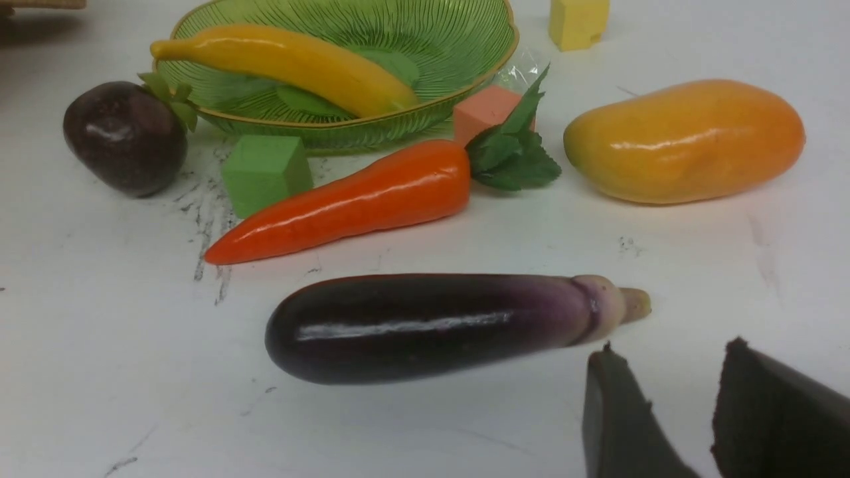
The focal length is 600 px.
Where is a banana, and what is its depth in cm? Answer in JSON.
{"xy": [257, 50], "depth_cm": 38.8}
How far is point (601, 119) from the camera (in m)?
0.316
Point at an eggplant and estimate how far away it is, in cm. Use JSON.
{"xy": [388, 327], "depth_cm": 23.6}
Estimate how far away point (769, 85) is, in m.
0.419
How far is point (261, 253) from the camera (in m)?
0.310
